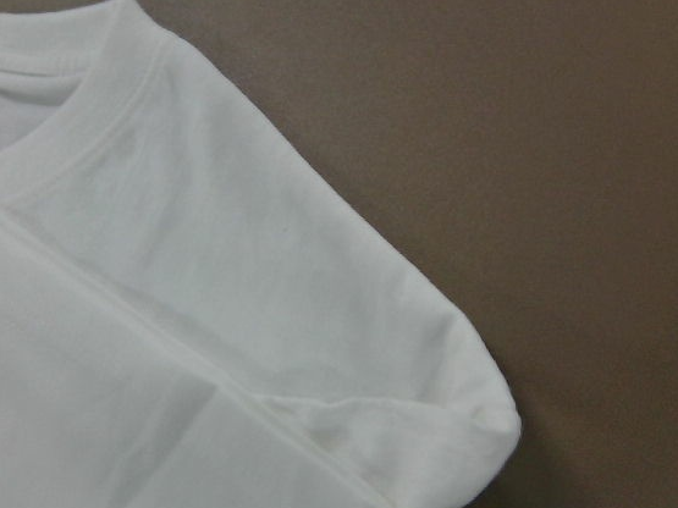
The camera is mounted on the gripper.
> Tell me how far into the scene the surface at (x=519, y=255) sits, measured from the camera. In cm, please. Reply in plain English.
The surface at (x=519, y=255) sits about 17cm away.
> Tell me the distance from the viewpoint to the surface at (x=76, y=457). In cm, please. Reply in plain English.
The depth is 18cm.
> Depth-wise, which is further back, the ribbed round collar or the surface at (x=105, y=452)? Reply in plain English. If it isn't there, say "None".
Farther: the ribbed round collar
